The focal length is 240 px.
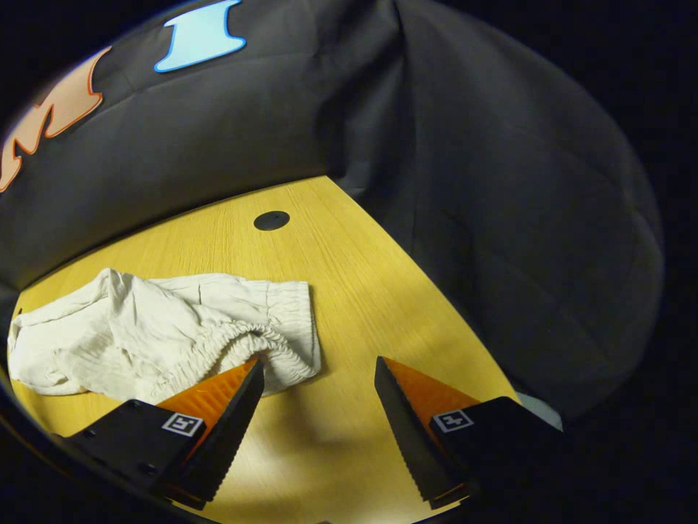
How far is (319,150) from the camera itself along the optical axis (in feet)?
1.33

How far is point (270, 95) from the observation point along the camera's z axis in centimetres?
28.5

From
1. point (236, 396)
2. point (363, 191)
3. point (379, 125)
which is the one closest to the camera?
point (236, 396)

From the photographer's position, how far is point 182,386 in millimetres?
112

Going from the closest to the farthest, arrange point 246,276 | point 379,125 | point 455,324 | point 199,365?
point 199,365
point 455,324
point 246,276
point 379,125

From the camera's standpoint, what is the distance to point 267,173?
0.39 metres

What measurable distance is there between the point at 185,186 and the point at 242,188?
0.11m

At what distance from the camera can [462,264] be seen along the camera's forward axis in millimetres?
543

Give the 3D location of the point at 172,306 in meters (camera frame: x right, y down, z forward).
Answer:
(-0.167, 0.049, 0.172)

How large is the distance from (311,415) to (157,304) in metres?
0.19

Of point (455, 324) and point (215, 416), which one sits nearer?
point (215, 416)

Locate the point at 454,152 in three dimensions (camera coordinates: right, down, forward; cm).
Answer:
(23.4, -26.2, 40.9)

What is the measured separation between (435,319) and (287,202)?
308 mm

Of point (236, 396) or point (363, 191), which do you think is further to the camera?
point (363, 191)

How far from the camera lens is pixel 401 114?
41.1cm

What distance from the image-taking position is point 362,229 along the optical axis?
31.4 centimetres

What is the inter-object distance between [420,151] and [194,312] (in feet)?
1.84

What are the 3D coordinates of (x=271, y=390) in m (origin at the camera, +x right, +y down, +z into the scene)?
(-0.055, 0.110, 0.143)

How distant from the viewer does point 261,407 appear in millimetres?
139

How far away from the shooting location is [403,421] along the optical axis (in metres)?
0.08

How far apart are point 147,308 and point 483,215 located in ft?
1.93

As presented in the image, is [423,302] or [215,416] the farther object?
[423,302]
